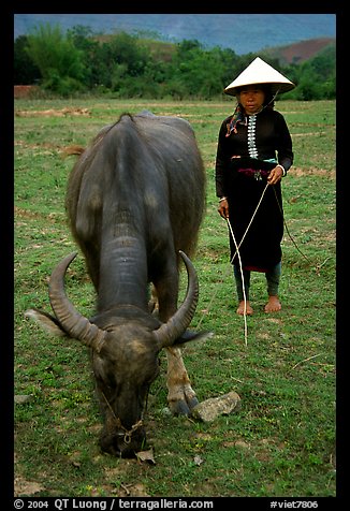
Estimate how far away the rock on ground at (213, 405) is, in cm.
437.5
